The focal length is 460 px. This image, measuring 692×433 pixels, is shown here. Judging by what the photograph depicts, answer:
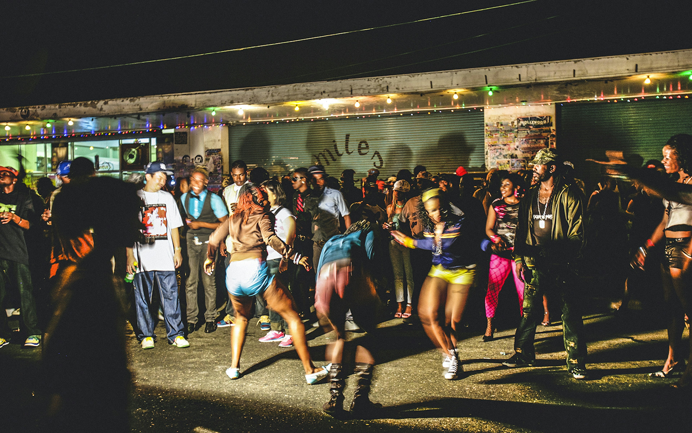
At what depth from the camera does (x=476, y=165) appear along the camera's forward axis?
11977 mm

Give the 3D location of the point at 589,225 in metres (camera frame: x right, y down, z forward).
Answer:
(3.93, 0.14, 7.41)

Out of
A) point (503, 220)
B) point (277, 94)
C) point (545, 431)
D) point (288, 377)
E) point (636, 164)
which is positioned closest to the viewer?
point (545, 431)

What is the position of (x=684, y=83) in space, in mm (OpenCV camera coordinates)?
(7438, -2907, 10102)

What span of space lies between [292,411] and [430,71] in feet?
32.0

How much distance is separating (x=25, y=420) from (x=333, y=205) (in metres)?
4.33

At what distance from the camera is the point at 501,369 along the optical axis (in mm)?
4977

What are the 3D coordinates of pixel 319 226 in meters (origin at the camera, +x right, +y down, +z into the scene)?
(-0.40, 0.15, 6.96)

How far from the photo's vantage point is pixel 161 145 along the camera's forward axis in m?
14.7

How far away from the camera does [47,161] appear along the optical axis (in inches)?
637

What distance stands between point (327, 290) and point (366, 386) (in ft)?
2.89

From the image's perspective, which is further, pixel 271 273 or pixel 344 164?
pixel 344 164

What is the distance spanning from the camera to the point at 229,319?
22.9 ft

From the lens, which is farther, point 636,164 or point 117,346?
point 636,164

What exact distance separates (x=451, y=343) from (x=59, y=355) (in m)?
3.64

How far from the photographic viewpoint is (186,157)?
46.9 feet

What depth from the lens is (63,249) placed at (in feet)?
14.3

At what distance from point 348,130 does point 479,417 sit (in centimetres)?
1019

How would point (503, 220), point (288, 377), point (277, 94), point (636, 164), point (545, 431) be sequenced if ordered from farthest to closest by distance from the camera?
1. point (277, 94)
2. point (636, 164)
3. point (503, 220)
4. point (288, 377)
5. point (545, 431)

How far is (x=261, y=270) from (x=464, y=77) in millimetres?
8550

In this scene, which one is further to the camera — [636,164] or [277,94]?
[277,94]

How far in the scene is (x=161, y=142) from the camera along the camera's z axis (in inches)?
578

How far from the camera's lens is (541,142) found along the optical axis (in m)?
11.1
